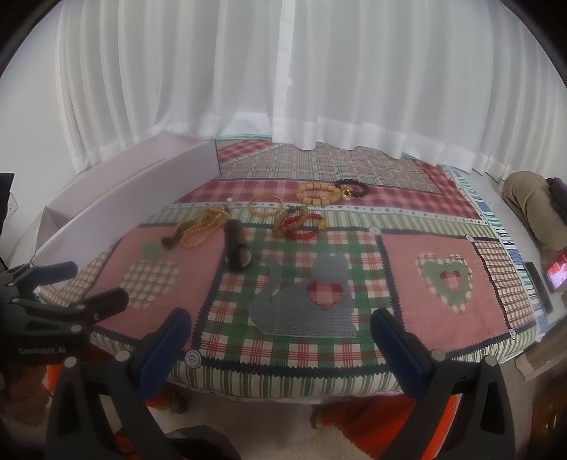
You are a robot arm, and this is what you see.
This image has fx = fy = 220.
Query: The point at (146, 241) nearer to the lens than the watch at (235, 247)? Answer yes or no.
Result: no
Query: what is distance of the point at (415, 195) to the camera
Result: roughly 44.7 centimeters
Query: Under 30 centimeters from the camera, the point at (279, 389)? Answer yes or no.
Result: yes
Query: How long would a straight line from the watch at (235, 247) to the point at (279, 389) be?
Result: roughly 18.2 centimeters
